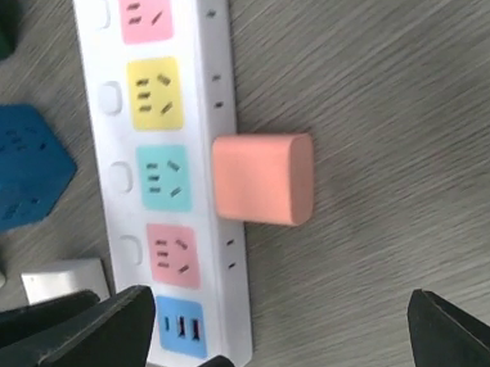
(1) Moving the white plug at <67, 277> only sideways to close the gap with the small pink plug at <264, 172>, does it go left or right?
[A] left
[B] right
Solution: B
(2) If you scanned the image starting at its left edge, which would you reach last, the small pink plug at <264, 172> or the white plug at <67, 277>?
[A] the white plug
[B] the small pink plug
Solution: B
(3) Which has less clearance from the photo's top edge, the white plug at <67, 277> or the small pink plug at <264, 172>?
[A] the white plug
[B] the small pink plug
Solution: B
